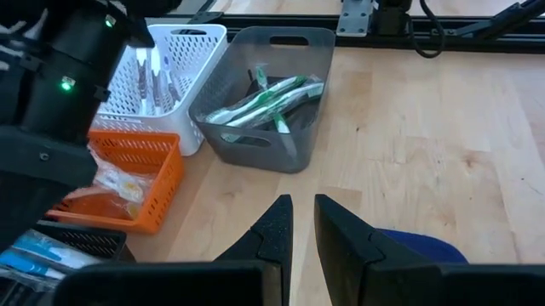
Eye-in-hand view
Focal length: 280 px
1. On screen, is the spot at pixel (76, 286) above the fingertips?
No.
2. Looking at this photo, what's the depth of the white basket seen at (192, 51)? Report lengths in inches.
Estimated at 17.3 inches.
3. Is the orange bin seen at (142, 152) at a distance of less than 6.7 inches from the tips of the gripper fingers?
No
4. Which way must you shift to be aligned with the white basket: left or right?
Left, that's it.
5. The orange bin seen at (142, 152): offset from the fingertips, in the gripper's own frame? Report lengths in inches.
Shift 6.9 inches left, 2.3 inches down and 8.9 inches forward.
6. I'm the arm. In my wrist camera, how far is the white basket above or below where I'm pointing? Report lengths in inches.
Go 2.5 inches up.
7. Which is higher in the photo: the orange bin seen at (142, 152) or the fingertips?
The orange bin seen at (142, 152) is higher in the photo.
